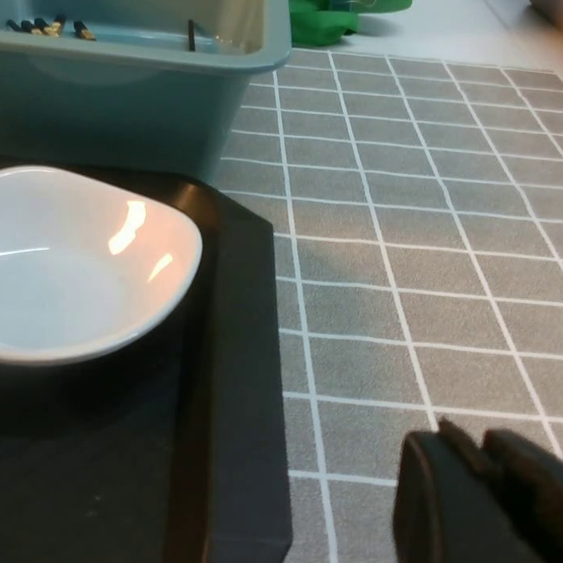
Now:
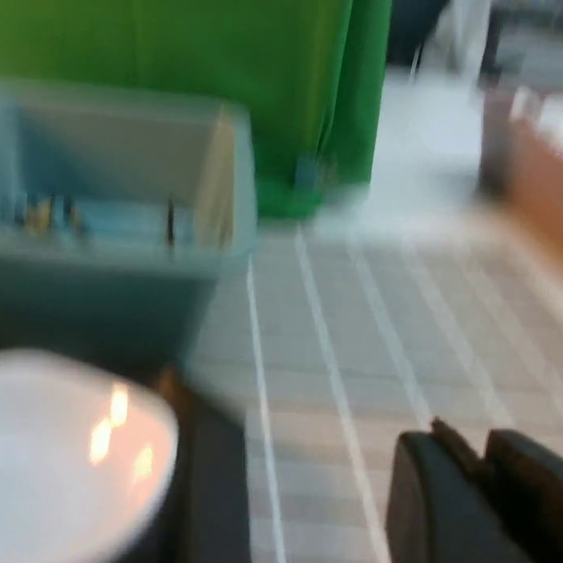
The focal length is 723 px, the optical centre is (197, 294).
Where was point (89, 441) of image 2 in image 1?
[108, 243]
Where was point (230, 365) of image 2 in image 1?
[254, 182]
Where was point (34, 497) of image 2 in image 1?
[53, 297]
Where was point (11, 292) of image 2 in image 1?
[19, 86]
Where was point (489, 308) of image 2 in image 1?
[531, 131]
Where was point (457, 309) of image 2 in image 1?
[497, 131]
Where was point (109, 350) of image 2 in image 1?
[127, 154]
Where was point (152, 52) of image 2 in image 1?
out of view
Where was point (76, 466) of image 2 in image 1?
[95, 268]
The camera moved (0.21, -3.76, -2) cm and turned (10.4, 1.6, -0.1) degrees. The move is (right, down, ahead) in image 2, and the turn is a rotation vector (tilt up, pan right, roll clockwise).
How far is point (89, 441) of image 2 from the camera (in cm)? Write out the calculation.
In image 1: (108, 243)
Lens distortion: small
Without the rotation = (108, 243) rotated by (-10.4, -1.6, 0.1) degrees = (87, 375)
Shift in y = 375 - 441 = -66 px
Pixels from centre = 375 - 294 = 81 px
Depth = (focal length * move down - pixels from centre * move ahead) / shift = (723 * (-3.76) - 81 * (-2)) / (-66) = (-2718.48 - (-162)) / (-66) = -2556.48 / (-66) = 38.7 cm
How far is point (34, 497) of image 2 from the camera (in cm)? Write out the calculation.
In image 1: (53, 297)
Lens distortion: small
Without the rotation = (53, 297) rotated by (-10.4, -1.6, 0.1) degrees = (29, 430)
Shift in y = 430 - 497 = -67 px
Pixels from centre = 430 - 294 = 136 px
Depth = (focal length * move down - pixels from centre * move ahead) / shift = (723 * (-3.76) - 136 * (-2)) / (-67) = (-2718.48 - (-272)) / (-67) = -2446.48 / (-67) = 36.5 cm
